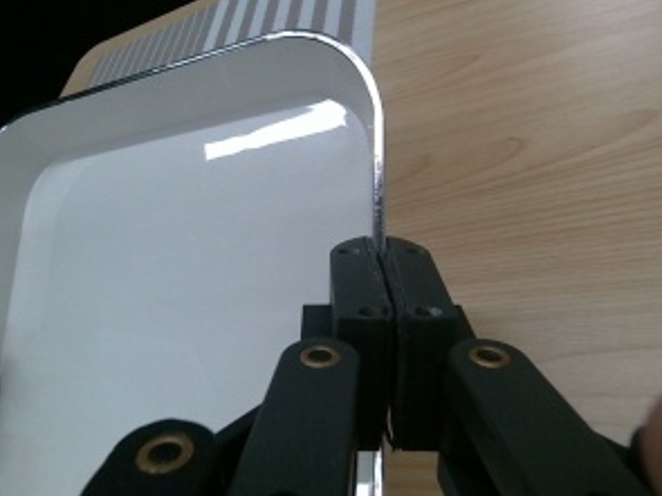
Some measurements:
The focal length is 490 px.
Prompt: What's the straight distance from the point at (378, 52) over to the point at (523, 117) (m)?
Response: About 0.108 m.

Prompt: camera to the point at (378, 52) distance pls
I need it in m.
Response: About 0.287 m.

Prompt: Distance from camera: which is greater, the point at (28, 355) or the point at (337, 319)?
Response: The point at (28, 355).

